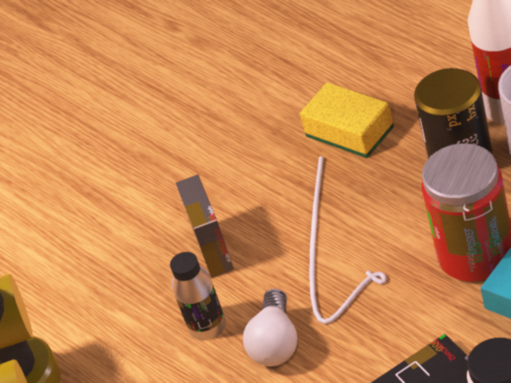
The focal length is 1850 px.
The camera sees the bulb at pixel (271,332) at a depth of 1.92 metres.
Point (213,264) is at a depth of 2.05 metres.
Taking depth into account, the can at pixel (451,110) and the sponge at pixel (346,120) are 0.17 metres apart.
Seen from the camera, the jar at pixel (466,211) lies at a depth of 1.89 metres.
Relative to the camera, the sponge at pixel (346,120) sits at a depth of 2.14 metres.
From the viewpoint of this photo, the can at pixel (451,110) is 2.01 metres away.
